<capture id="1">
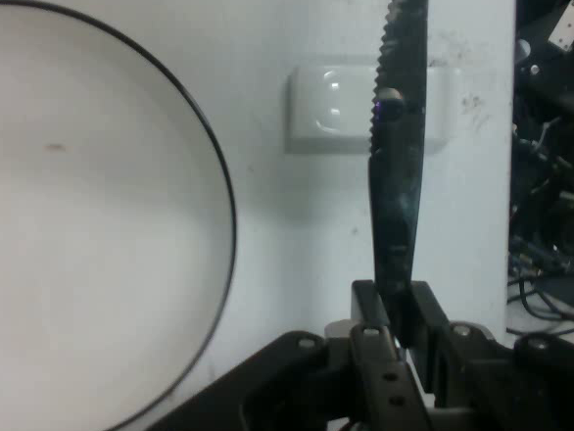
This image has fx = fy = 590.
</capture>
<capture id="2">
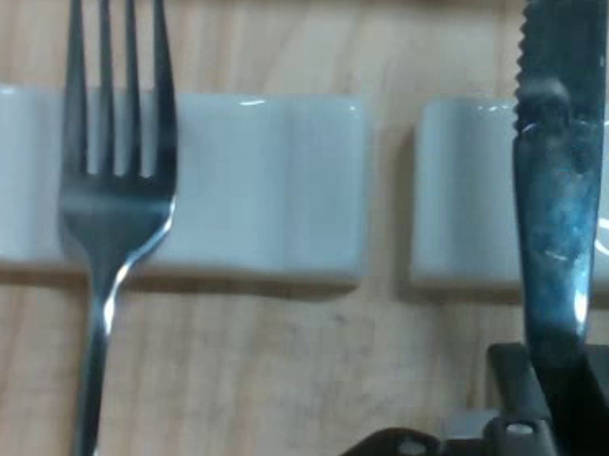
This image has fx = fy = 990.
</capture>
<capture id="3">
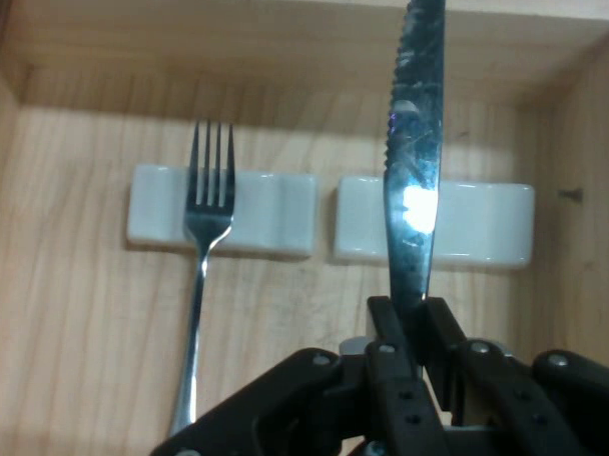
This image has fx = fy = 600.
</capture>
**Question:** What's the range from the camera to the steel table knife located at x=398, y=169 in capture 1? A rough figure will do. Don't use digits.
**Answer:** Seven inches.

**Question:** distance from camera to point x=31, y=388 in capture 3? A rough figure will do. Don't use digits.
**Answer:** Thirteen inches.

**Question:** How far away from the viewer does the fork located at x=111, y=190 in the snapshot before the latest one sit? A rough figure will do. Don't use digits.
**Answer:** Nine inches.

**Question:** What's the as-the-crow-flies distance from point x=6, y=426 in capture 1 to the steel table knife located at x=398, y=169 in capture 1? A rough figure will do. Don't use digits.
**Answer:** Eight inches.

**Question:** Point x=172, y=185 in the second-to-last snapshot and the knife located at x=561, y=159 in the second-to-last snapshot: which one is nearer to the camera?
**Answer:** The knife located at x=561, y=159 in the second-to-last snapshot.

